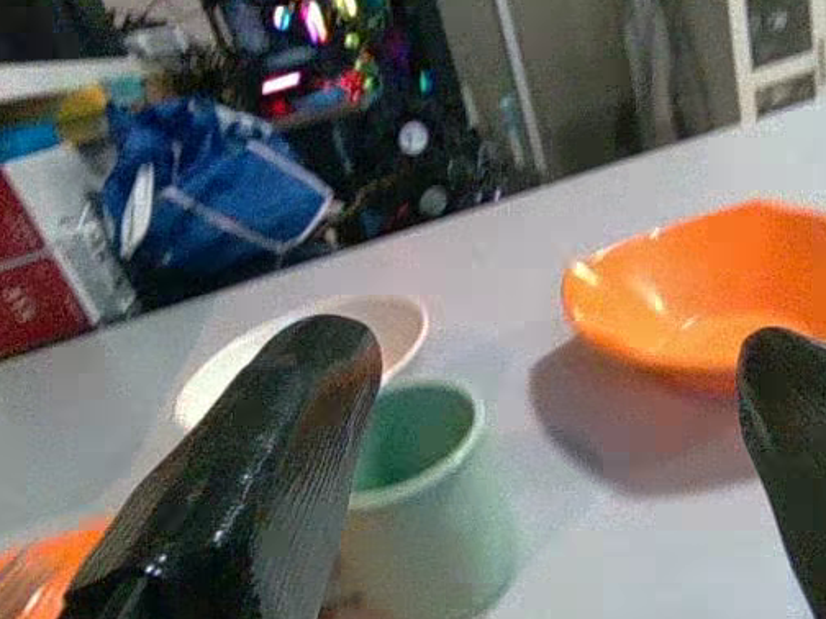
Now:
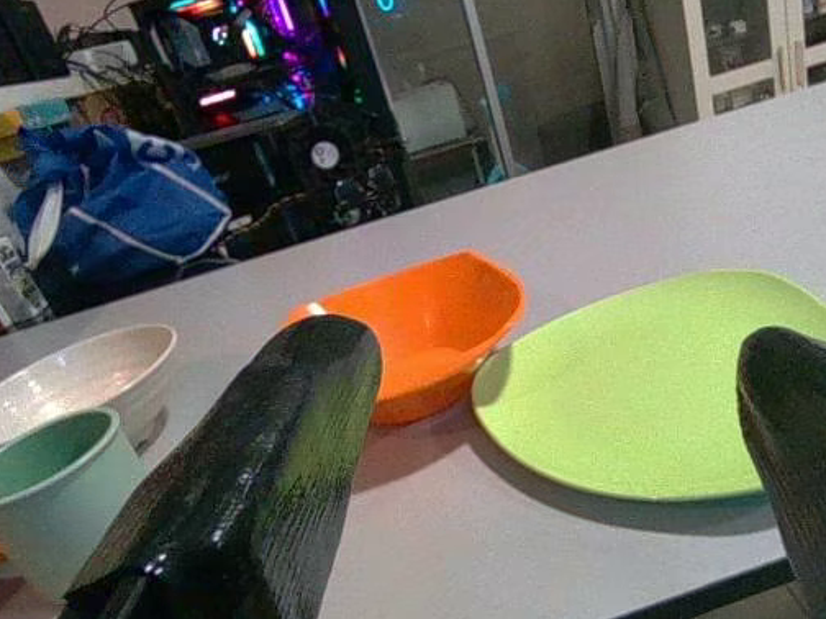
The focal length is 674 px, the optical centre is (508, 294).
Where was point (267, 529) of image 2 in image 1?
on the gripper
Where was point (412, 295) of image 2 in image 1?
[683, 250]
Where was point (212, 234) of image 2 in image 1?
[313, 219]
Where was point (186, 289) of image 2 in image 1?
[312, 272]
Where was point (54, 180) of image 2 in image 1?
[145, 161]
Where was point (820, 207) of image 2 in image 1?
out of view
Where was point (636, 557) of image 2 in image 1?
out of view
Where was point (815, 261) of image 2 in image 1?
out of view
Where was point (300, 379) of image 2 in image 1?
on the gripper
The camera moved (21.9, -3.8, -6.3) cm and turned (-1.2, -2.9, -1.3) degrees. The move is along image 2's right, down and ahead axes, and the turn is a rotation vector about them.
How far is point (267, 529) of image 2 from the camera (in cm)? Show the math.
Same point in image 1: it moves with the camera, so can't triangulate
Depth ~ 6.2 cm
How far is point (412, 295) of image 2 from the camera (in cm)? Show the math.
Same point in image 1: (683, 250)
Lens distortion: small
With the camera's turn undone = (683, 250) rotated by (1.2, 2.9, 1.3) degrees = (721, 239)
Parallax in x = 721 - 412 = 309 px
Pixels from centre = 721 - 508 = 213 px
Depth = (focal length * move right - pixels from centre * move ahead) / parallax = (674 * 21.9 - 213 * (-6.3)) / 309 = (14760.6 - (-1341.9)) / 309 = 16102.5 / 309 = 52.1 cm
